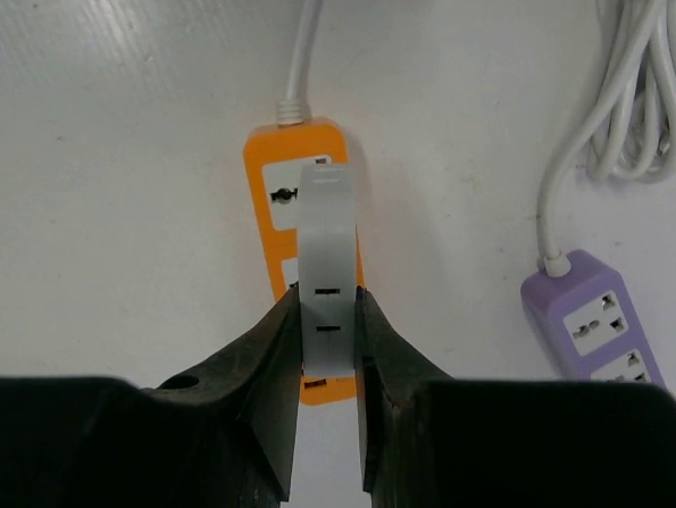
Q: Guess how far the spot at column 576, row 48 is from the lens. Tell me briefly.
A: Estimated at 23.3 centimeters.
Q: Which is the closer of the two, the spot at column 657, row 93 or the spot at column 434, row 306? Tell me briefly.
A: The spot at column 657, row 93.
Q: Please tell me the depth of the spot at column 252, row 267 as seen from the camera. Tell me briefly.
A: Around 26.4 centimeters.
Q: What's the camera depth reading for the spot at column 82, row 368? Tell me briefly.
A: Looks like 27.8 centimeters.
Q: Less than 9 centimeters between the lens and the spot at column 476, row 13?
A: No
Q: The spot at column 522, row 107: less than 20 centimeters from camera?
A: No
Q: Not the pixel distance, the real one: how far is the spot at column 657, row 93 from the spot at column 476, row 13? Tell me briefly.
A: My estimate is 9.9 centimeters.
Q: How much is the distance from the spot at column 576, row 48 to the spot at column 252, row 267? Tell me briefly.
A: It's about 21.6 centimeters.
